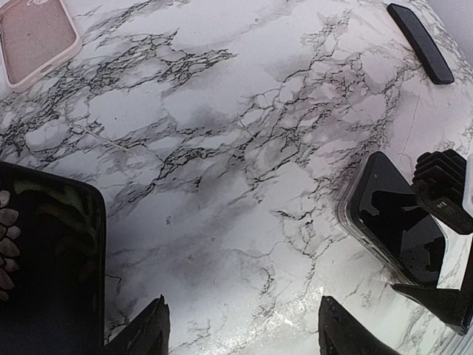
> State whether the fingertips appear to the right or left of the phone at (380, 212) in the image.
Left
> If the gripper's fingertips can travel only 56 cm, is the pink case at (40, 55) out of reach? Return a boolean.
False
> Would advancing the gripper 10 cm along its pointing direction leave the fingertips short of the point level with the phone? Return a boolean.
False
